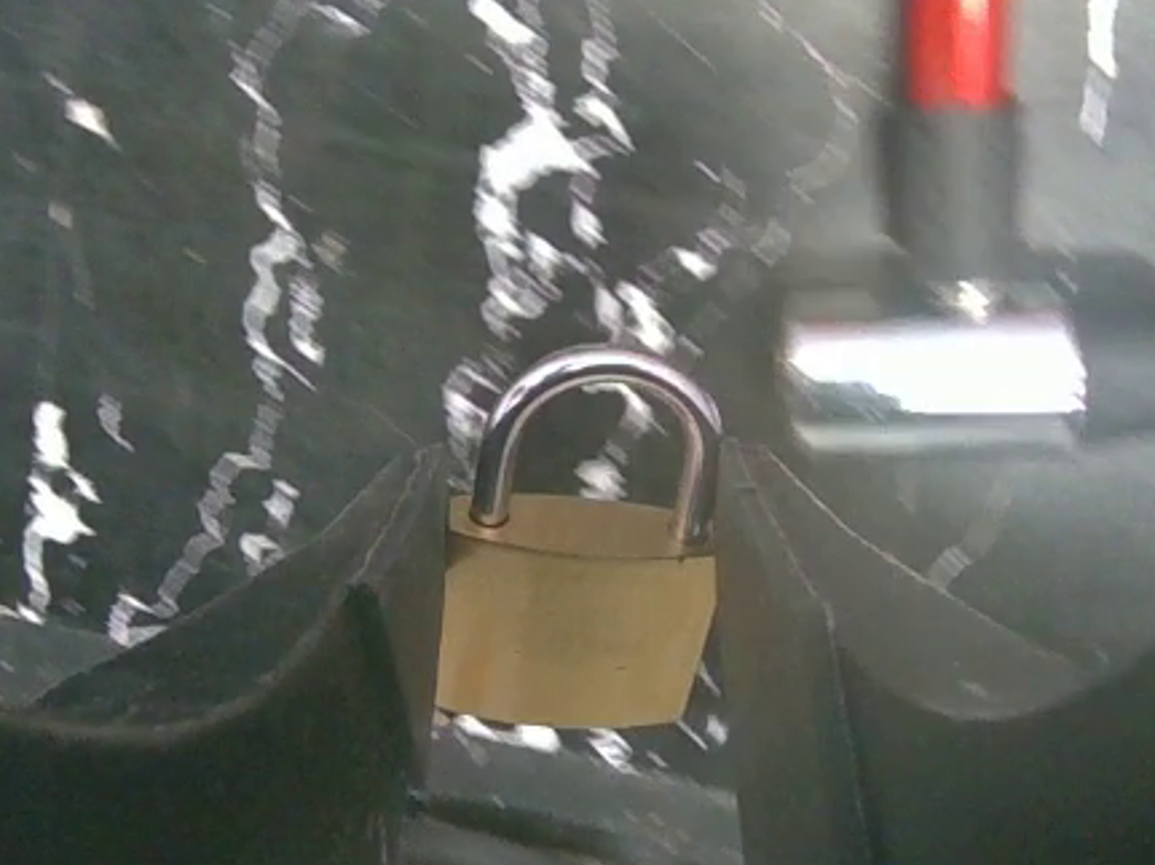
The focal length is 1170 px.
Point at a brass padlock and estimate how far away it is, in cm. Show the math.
Pixel: (580, 595)
Edges: (570, 724), (596, 350)
Span in pixels = √((596 − 570)² + (724 − 350)²) = 375 px
True span ≈ 4.9 cm
Depth = focal length × true span / span in pixels = 1170 × 4.9 / 375 = 15.3 cm
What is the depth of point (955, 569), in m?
0.20
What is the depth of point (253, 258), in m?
0.19
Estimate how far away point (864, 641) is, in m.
0.08
